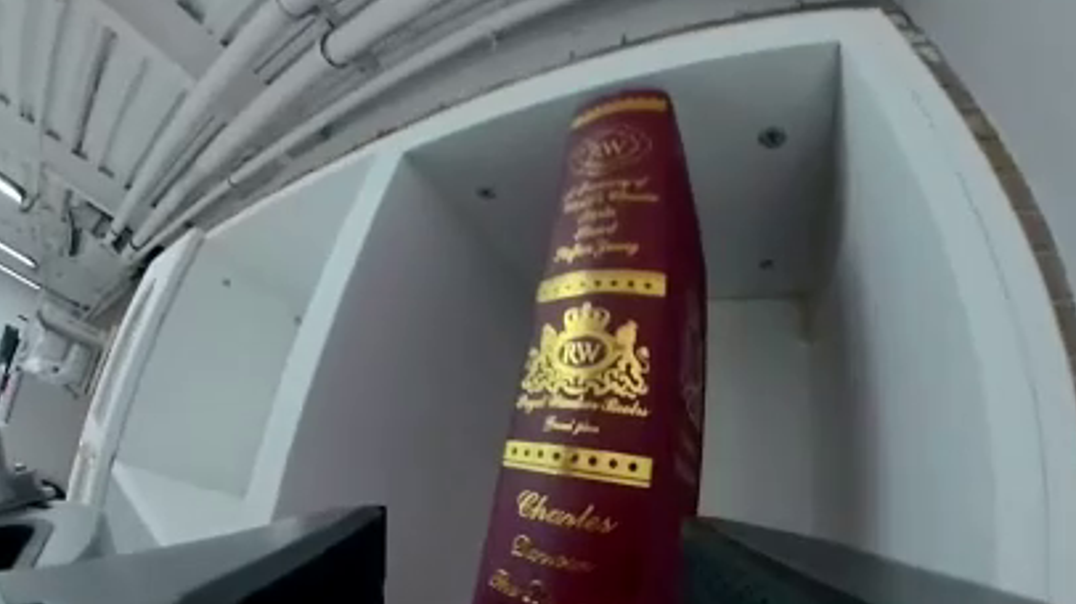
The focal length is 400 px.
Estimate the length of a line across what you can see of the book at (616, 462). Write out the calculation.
Physical span ≈ 6.0 cm
Edges: (507, 440), (699, 479)
Span in the image = √((699 - 507)² + (479 - 440)²) = 196 px
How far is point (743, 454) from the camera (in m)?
0.290
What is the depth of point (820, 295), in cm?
26.1
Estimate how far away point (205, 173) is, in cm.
124.6
